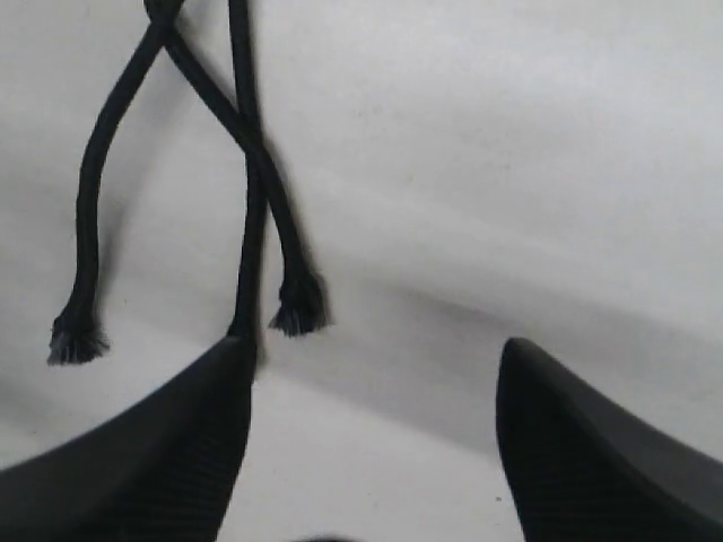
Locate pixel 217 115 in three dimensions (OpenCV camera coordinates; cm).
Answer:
(-5.0, -4.6, 19.5)

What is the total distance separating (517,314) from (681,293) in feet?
0.167

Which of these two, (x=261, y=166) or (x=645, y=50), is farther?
(x=261, y=166)

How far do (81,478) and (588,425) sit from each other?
2.66 inches

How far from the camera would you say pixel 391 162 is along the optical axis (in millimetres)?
191

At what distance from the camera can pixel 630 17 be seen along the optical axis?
6.57 inches

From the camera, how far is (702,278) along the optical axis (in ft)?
0.585

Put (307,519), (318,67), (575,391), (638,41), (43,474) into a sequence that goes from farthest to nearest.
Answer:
(307,519) > (318,67) > (638,41) > (575,391) > (43,474)

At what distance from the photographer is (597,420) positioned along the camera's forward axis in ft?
0.274

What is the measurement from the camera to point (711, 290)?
0.178 metres

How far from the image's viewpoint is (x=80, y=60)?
0.672 ft

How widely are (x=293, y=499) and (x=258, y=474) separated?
0.057ft

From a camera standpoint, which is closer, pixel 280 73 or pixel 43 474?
pixel 43 474

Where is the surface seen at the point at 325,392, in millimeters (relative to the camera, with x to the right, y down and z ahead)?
(-13, 56, 215)

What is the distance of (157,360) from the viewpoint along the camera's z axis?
22.8cm

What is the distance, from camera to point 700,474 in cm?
6.8

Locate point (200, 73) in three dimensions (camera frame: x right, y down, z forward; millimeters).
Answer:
(-55, -60, 194)

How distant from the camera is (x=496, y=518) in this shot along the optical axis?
0.212 metres

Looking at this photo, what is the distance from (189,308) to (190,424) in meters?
0.142

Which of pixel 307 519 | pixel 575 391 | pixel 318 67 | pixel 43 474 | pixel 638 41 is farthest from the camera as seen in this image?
pixel 307 519

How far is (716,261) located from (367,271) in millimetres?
112

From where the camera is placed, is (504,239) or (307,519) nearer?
(504,239)

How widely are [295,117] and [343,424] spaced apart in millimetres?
117
